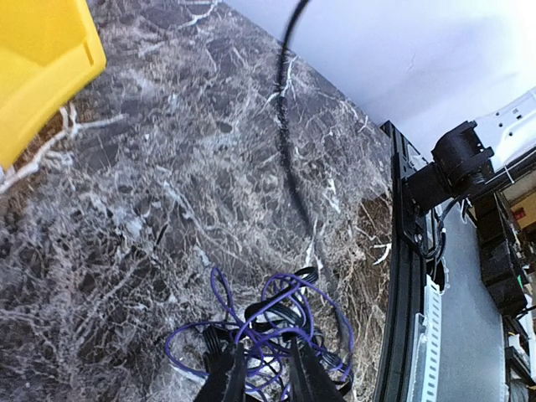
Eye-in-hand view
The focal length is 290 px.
How far to go forward till I'm level with the yellow bin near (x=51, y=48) (cm)?

13.6 cm

Could you tell me how far to the left or right the yellow bin is from the fingers (cm)?

17.1 cm left

